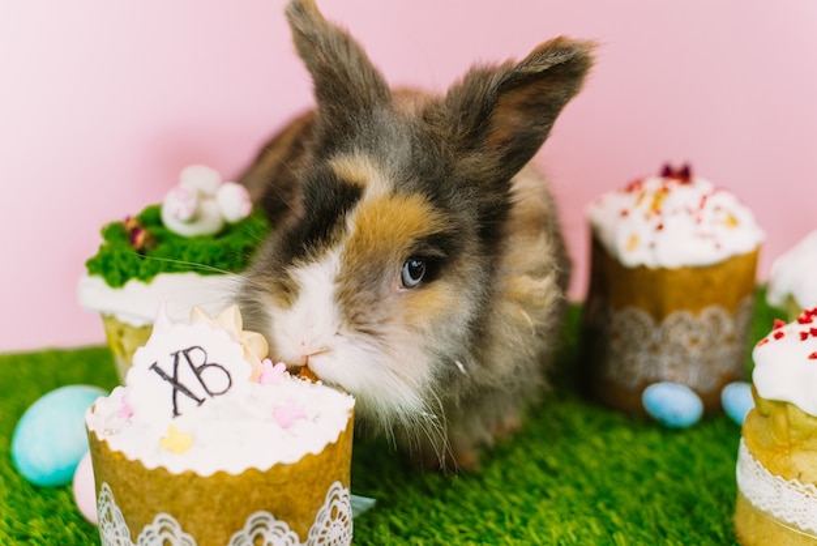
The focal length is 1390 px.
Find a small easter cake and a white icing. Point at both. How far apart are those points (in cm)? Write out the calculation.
Small easter cake: pixel (668, 290), depth ~ 61.6 cm
White icing: pixel (214, 408), depth ~ 45.2 cm
Difference in the image plane ~ 18.3 cm
Depth difference = 61.6 - 45.2 = 16.4 cm
Distance = sqrt(difference in the image plane**2 + depth difference**2) = sqrt(18.3**2 + 16.4**2) = 24.6 cm
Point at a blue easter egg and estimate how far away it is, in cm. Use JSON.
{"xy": [54, 435], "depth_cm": 55.0}
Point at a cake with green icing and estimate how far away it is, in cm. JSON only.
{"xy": [172, 259], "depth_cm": 56.4}
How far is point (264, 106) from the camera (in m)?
0.746
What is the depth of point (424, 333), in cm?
49.8
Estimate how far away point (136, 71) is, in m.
0.717
